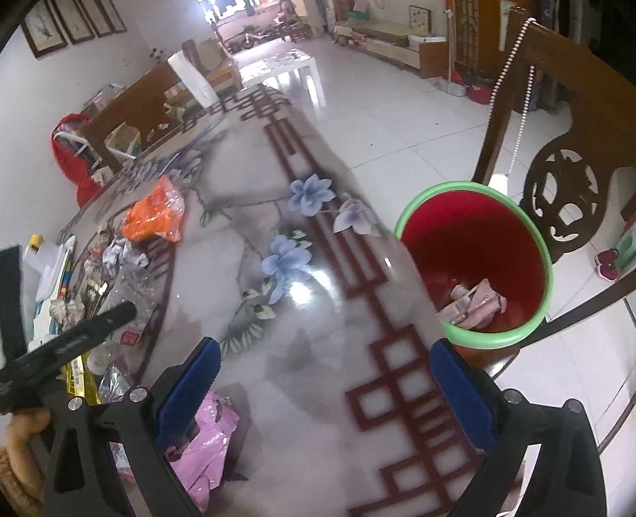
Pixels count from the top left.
Q1. For the spot at pixel x=298, y=206 and the spot at pixel x=495, y=79, whose distance to the camera is larger?
[1] the spot at pixel x=298, y=206
[2] the spot at pixel x=495, y=79
A1. [2] the spot at pixel x=495, y=79

Q2. i need the depth for the spot at pixel x=342, y=477
[1] 6.9 centimeters
[2] 14.8 centimeters
A2. [2] 14.8 centimeters

Q3. Which is at less depth: the spot at pixel x=485, y=177 or the spot at pixel x=367, y=458?
[1] the spot at pixel x=367, y=458
[2] the spot at pixel x=485, y=177
A3. [1] the spot at pixel x=367, y=458

Q4. how far away is the spot at pixel x=340, y=308 from the camera in this shot
[1] 197.6 centimeters
[2] 22.0 centimeters
[3] 45.7 centimeters
[4] 95.1 centimeters
A4. [2] 22.0 centimeters

Q5. Camera distance of the spot at pixel x=327, y=60?
[1] 88.0 centimeters
[2] 144.6 centimeters
[3] 237.6 centimeters
A5. [3] 237.6 centimeters

